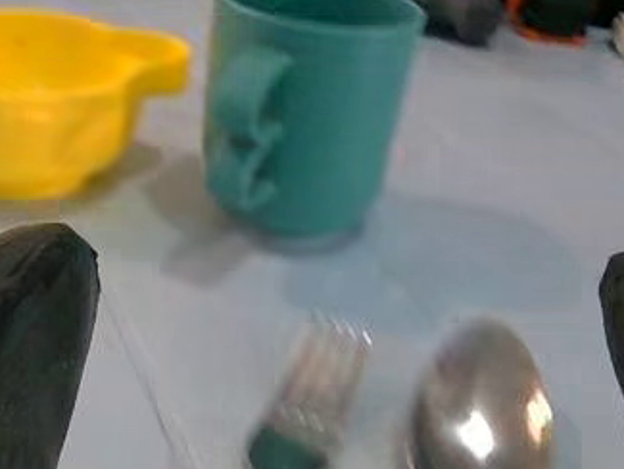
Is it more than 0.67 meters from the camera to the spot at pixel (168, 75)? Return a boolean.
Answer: false
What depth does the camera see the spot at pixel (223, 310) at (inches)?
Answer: 10.5
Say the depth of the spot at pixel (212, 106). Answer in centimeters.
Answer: 27.8
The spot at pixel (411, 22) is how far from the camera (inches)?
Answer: 11.1
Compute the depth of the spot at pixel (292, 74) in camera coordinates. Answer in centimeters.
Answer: 26.4
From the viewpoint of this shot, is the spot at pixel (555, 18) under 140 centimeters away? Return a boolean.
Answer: true
